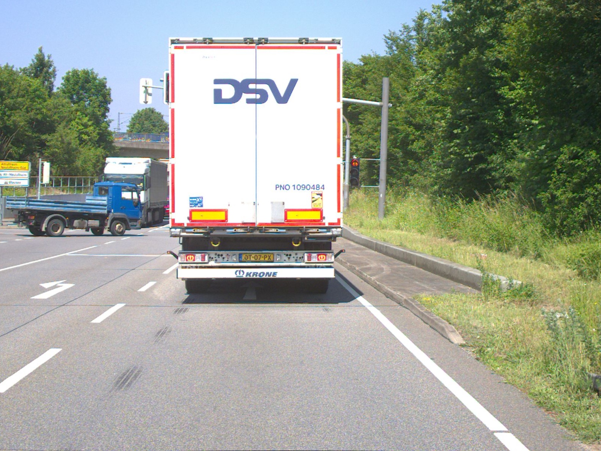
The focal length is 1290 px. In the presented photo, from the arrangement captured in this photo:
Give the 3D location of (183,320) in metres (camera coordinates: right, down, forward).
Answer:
(-1.48, 1.20, 16.32)

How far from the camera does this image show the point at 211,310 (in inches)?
725

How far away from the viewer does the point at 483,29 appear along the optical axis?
35.5 metres

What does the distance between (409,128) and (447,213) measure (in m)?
17.2

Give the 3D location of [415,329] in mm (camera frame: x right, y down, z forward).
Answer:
(1389, 1242, 15548)

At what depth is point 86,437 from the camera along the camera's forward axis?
321 inches

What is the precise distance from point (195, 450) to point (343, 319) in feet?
29.8

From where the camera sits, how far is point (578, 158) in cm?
2444

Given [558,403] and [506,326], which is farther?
[506,326]

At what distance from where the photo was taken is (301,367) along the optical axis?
1179 cm

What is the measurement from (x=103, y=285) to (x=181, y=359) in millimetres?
11389

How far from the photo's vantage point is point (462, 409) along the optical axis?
9.48 meters

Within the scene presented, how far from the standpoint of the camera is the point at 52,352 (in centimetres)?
1268

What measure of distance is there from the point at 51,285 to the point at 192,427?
50.2 feet

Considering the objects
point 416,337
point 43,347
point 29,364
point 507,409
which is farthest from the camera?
point 416,337

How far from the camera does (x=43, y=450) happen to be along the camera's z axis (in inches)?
306

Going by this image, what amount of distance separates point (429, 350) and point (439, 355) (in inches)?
12.6

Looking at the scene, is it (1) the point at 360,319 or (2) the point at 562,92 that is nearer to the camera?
(1) the point at 360,319

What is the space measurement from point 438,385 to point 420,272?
1554 cm

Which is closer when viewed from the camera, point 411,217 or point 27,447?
point 27,447

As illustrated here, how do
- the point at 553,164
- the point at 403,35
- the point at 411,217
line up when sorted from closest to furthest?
the point at 553,164, the point at 411,217, the point at 403,35

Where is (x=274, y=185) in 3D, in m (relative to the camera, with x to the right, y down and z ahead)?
(-0.38, -0.59, 19.07)

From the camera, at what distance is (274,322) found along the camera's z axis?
16301 mm
